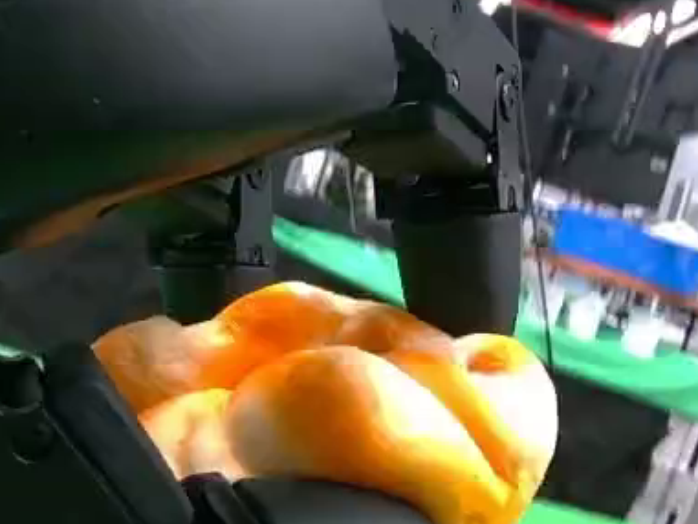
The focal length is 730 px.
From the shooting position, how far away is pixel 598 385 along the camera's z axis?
1215 millimetres

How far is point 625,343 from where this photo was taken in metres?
1.381

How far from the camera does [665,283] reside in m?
1.386

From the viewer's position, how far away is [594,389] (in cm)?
122.5

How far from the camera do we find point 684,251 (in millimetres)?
1377

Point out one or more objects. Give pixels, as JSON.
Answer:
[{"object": "bread", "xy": [347, 405]}]

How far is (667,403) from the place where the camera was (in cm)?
123.0

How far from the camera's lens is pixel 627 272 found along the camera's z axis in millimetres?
1407

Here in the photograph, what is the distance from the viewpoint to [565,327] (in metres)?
1.360
